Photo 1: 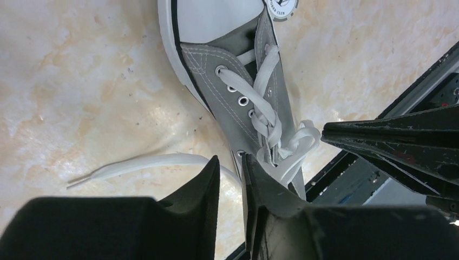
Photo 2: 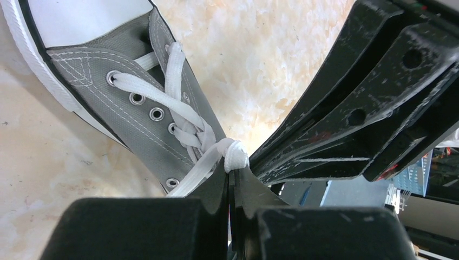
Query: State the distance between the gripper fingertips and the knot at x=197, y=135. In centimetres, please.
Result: 3
